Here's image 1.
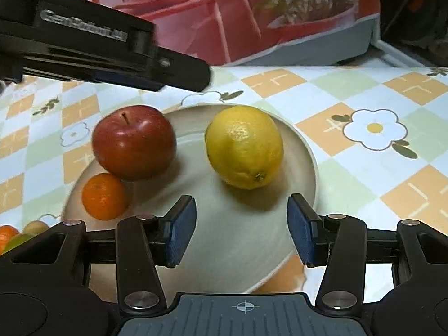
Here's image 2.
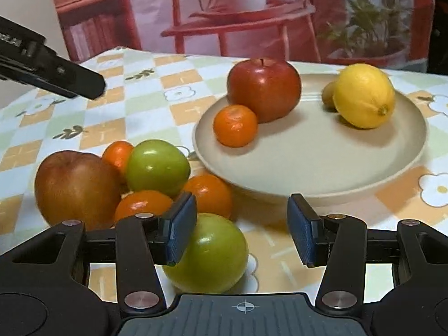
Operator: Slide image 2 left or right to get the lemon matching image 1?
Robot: left
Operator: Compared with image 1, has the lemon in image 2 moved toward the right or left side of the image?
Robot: right
